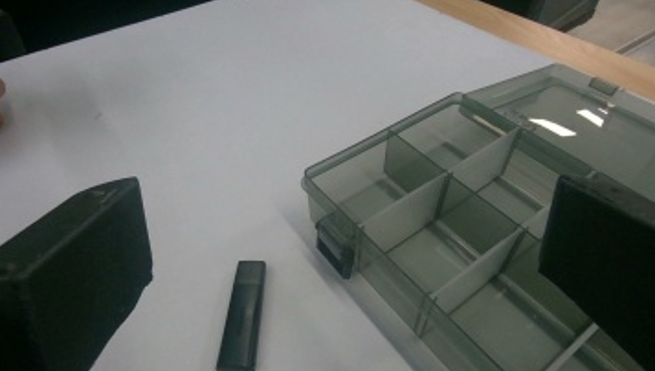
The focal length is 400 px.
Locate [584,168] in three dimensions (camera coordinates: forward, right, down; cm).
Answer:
(22.4, 14.2, -1.0)

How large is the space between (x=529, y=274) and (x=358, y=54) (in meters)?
0.268

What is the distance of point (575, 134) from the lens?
0.296 metres

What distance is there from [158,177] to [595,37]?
2124 mm

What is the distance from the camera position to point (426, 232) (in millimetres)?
243

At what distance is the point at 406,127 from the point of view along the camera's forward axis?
0.258m

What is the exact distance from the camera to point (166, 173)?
0.931 ft

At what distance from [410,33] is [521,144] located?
216mm

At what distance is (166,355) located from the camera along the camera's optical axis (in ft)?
0.635

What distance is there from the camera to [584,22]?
176.2 cm

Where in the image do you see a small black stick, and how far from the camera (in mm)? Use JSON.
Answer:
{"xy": [241, 316], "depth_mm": 199}

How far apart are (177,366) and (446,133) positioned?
0.225 metres

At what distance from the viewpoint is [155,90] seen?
35.9 cm

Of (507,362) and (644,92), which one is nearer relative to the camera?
(507,362)

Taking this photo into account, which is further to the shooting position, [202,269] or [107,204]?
[202,269]

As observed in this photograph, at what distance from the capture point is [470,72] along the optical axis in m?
0.365

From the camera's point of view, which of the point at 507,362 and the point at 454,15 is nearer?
the point at 507,362

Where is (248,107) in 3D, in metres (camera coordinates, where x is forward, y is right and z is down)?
(0.337, -0.067, -0.066)
